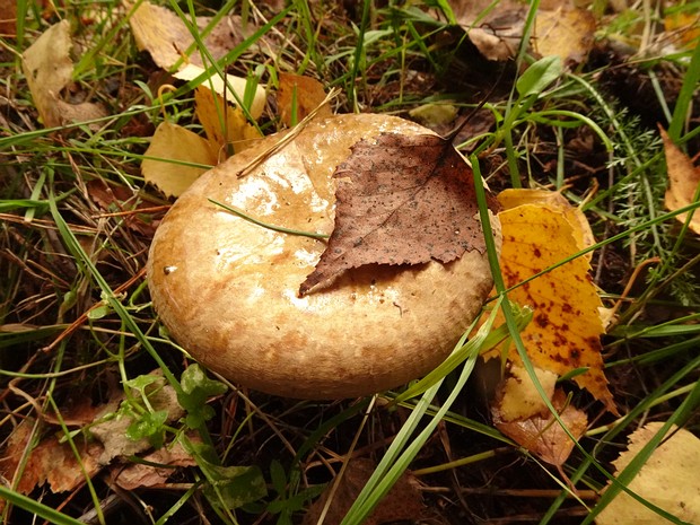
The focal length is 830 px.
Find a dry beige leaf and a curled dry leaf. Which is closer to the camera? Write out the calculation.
Dry beige leaf: at (54, 78), depth ≈ 25.5 cm
Curled dry leaf: at (554, 291), depth ≈ 22.8 cm
Comparison: 22.8 < 25.5
Closer to the camera: curled dry leaf
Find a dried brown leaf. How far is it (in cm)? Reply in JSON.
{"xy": [401, 206], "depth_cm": 20.3}
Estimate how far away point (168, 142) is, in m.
0.25
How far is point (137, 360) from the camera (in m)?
0.25
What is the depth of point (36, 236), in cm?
25.8
